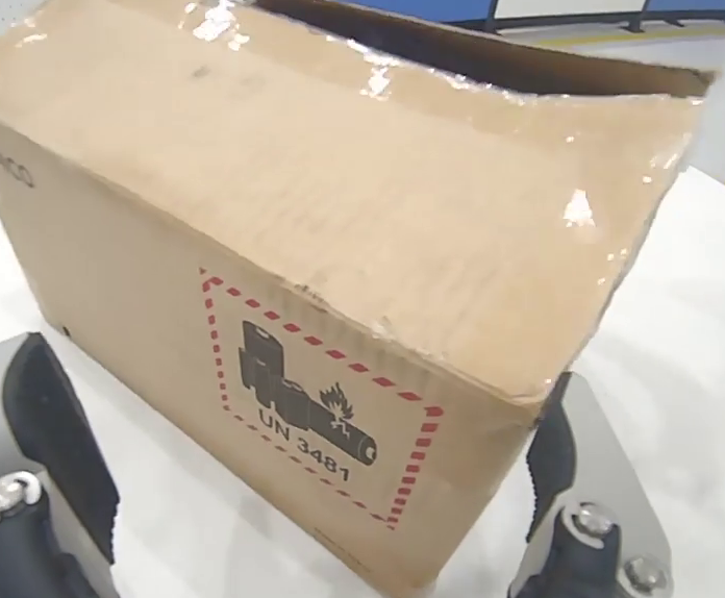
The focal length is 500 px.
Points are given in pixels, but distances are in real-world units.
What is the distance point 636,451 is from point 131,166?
324 millimetres

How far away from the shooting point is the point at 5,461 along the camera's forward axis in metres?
0.073

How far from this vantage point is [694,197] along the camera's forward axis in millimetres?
576

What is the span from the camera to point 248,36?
0.211 metres

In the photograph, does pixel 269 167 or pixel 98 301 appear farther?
pixel 98 301

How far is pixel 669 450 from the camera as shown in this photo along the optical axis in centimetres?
32.3

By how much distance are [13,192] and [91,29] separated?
8.3 cm

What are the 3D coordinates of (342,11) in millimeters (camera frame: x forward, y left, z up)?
(232, 10, 129)

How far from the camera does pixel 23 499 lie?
69 millimetres

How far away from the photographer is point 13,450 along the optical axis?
0.244 ft

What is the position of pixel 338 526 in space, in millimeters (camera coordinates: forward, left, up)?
(215, 10, -102)

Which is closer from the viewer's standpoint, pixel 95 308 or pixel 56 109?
pixel 56 109

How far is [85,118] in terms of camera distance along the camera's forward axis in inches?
7.32

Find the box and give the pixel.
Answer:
[341,230]

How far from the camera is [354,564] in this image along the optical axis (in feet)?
0.747

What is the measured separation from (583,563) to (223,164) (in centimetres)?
15.0

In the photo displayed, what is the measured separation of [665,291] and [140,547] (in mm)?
444

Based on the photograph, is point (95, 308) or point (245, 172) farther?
point (95, 308)
